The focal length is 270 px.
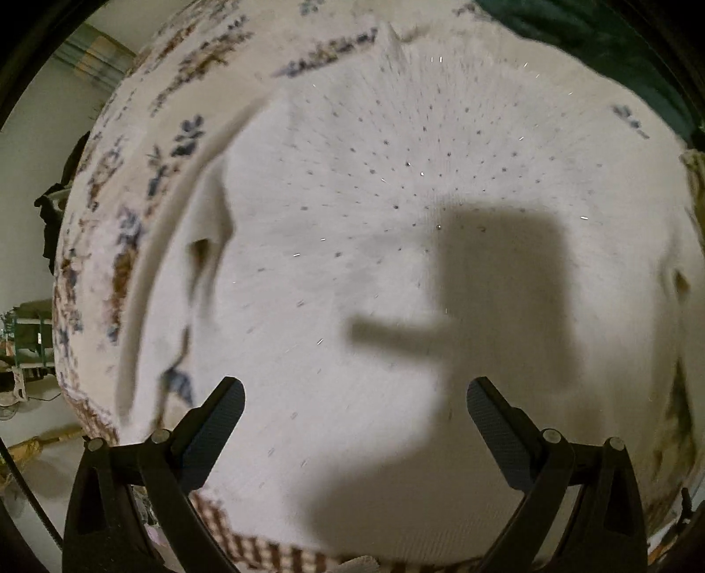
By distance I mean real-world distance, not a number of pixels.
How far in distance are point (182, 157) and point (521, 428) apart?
0.411m

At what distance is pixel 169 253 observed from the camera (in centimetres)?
25.6

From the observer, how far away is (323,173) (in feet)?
0.714

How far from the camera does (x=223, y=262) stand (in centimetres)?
23.2

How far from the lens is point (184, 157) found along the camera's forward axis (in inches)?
10.50

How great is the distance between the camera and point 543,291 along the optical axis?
0.168m

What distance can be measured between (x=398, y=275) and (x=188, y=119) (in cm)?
37.5

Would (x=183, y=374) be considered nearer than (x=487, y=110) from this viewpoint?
No

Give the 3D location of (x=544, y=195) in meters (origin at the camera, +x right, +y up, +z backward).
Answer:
(0.156, 0.084, -0.168)

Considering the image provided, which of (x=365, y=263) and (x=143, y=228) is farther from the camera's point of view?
(x=143, y=228)

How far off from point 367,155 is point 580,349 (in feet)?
0.783

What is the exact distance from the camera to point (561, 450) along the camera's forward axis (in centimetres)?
5.1

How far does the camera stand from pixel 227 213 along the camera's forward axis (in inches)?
9.34

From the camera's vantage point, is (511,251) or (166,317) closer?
(511,251)

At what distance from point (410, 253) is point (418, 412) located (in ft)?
0.384

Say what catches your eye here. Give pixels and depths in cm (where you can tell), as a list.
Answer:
- dark green cloth [595,49]
- white dotted garment [375,247]: 20.1 cm
- floral bedspread [132,185]: 29.7 cm

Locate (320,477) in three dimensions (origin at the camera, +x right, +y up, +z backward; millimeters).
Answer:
(-28, -154, -195)

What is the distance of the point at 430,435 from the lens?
179mm
